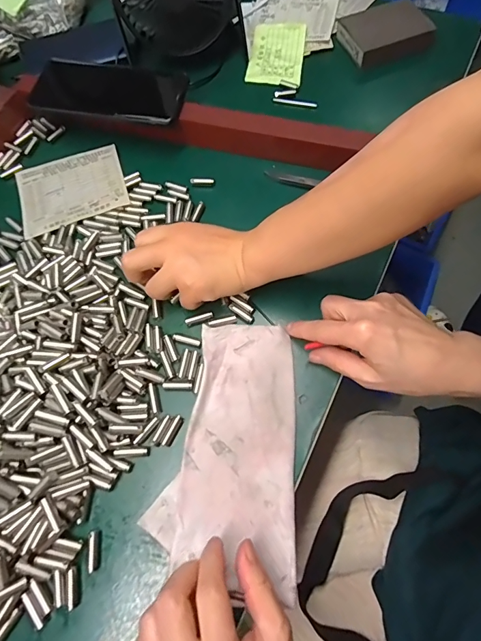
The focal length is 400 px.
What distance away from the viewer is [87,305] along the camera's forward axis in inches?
14.24

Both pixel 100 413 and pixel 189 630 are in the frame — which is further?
pixel 100 413

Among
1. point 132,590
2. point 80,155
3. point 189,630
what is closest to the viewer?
point 189,630

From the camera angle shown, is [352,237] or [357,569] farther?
[357,569]

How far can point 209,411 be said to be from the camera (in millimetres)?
335

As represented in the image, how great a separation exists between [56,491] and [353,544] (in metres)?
0.300

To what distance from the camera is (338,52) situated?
464 millimetres

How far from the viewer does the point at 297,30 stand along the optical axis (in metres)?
0.463

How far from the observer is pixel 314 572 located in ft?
1.420

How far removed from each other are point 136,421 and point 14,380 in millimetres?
100

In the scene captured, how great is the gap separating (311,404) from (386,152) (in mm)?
201

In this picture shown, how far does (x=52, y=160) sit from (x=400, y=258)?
0.932m

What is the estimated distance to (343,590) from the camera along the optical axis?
0.442 metres

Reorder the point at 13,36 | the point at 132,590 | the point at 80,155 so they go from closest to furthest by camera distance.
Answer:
1. the point at 132,590
2. the point at 80,155
3. the point at 13,36

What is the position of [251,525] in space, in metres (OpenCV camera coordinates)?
(0.009, 0.147, 0.304)

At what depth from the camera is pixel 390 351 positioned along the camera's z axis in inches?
11.07

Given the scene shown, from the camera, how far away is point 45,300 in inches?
14.18

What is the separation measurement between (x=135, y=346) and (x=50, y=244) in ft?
0.465

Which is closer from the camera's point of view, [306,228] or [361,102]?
[306,228]

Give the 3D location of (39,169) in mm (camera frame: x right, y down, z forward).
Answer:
(-217, -166, 429)

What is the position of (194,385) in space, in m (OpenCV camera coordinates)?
(-0.038, 0.053, 0.341)

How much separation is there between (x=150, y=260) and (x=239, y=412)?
0.145 metres

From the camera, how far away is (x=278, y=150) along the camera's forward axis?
403mm
